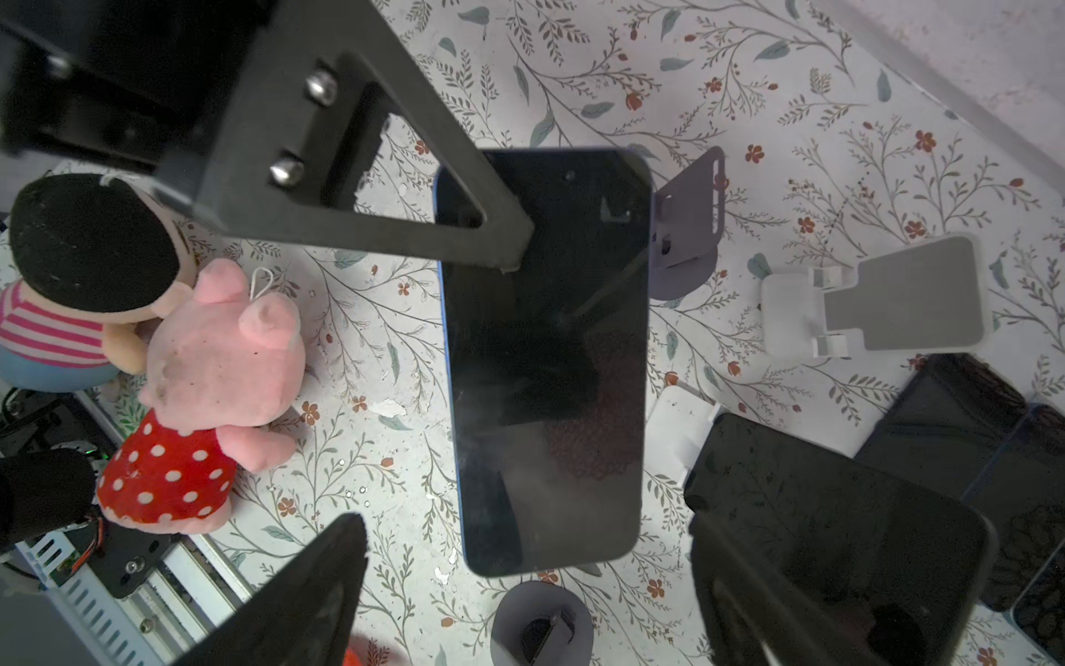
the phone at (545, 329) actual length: 0.144 m.
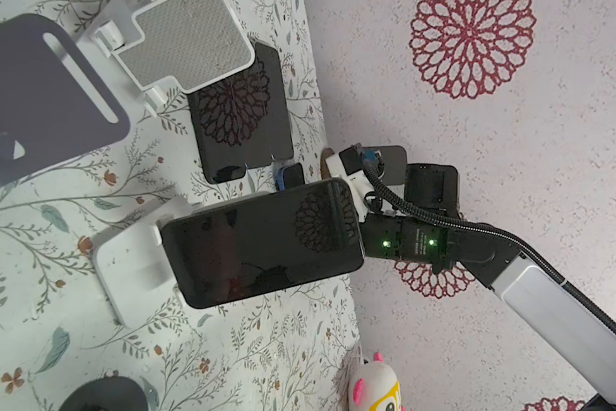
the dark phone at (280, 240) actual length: 0.145 m.
